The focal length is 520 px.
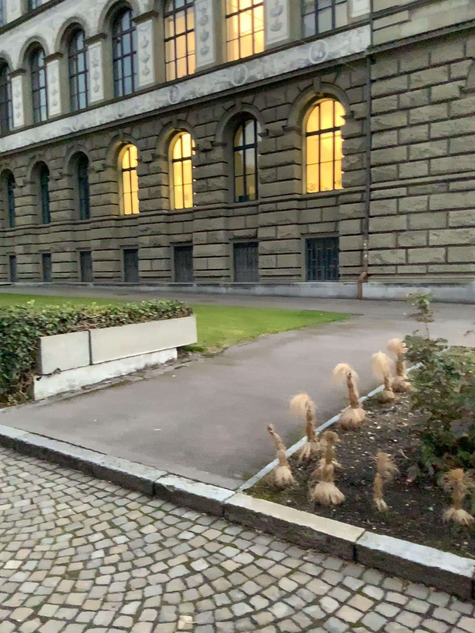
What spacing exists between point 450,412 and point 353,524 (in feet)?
2.98

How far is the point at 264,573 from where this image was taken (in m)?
2.58

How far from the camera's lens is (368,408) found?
441 cm

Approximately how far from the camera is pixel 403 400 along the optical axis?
14.2 feet

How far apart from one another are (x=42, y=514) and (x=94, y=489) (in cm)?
42

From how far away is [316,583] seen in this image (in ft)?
8.16

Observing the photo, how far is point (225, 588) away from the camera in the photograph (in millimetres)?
2477

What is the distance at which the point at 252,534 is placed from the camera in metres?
2.94

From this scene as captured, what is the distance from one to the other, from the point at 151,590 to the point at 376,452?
1.70 meters

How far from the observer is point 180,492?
3.43 meters

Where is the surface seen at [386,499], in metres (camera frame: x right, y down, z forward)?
(0.86, 1.10, 3.03)

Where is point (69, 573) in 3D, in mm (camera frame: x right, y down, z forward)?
(-842, 1331, 2637)

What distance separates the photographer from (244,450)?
13.1 feet

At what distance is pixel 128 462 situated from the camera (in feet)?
12.5

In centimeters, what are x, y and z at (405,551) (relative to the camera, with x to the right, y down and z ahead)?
(83, 118, 256)
